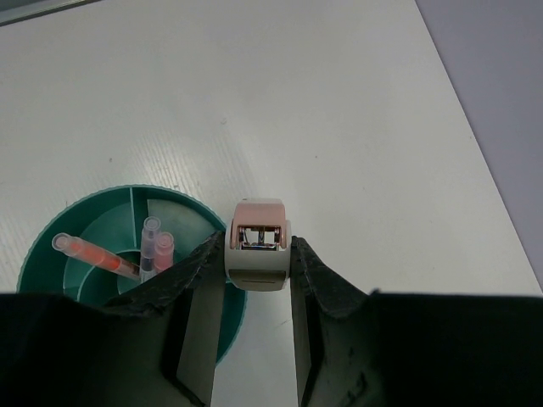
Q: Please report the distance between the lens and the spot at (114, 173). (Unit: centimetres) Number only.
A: 32.0
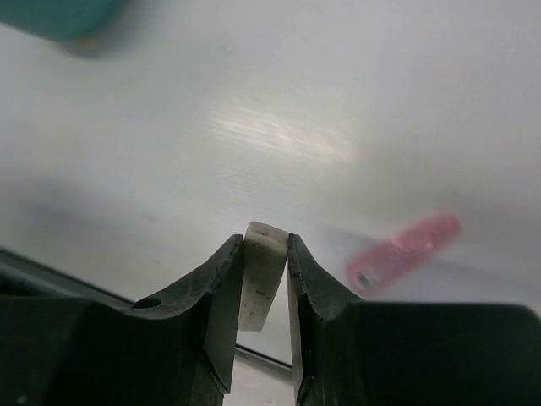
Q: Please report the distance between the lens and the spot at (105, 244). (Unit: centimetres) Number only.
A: 32.6
